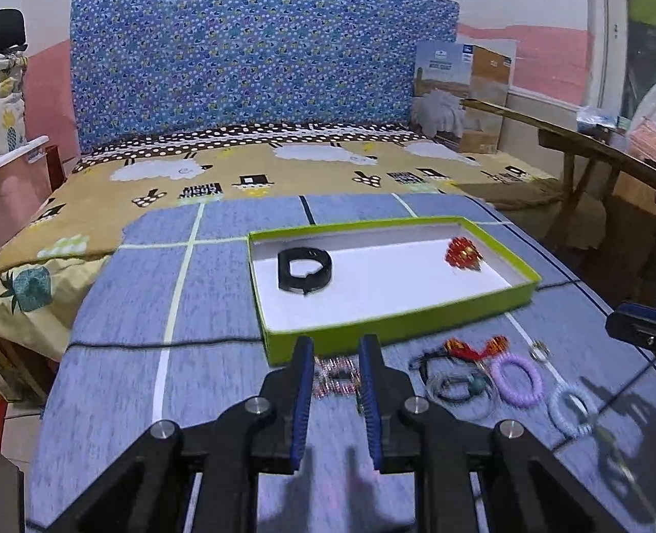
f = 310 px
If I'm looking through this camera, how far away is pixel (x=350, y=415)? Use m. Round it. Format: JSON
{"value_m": 0.19}

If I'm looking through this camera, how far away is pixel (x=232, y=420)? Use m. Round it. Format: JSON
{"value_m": 0.07}

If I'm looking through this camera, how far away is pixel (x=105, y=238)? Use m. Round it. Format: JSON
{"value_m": 0.47}

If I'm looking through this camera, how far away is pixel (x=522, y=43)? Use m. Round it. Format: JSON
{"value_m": 1.05}

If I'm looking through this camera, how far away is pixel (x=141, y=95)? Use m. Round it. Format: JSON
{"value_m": 1.04}

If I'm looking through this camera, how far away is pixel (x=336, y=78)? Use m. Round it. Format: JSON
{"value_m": 1.30}

